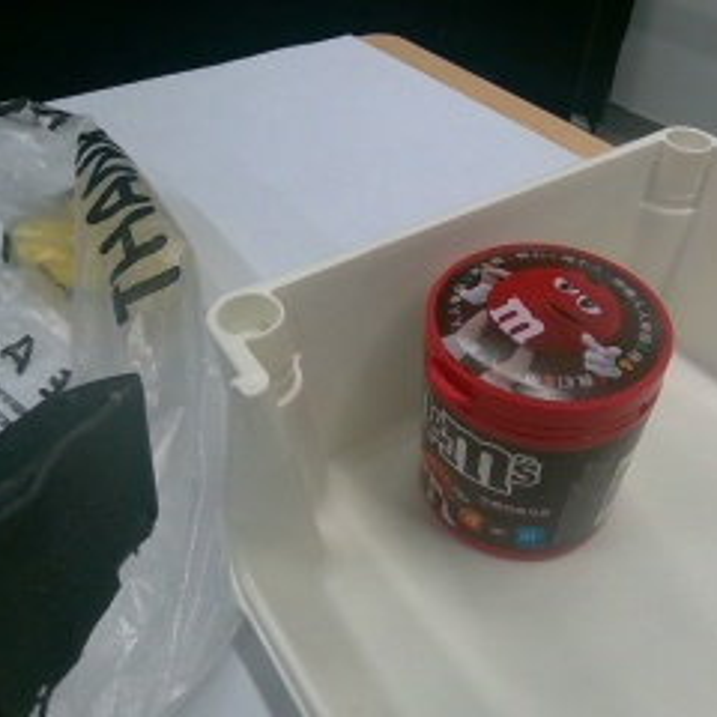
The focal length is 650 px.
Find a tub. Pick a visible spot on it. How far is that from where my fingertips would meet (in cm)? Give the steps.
Where the fingertips would meet: at (462, 395), depth ~ 11.2 cm
Tub: at (545, 395), depth ~ 15.1 cm
Ahead = object depth - fingertip depth = 15.1 - 11.2 = 3.9 cm
Right of the fingertips ~ 2.2 cm
Down from the fingertips ~ 0.2 cm
Distance = sqrt(ahead**2 + right**2 + down**2) = sqrt(3.9**2 + 2.2**2 + 0.2**2) = 4.5 cm
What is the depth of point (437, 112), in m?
0.42
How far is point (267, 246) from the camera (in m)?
0.32
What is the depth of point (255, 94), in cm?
43.5
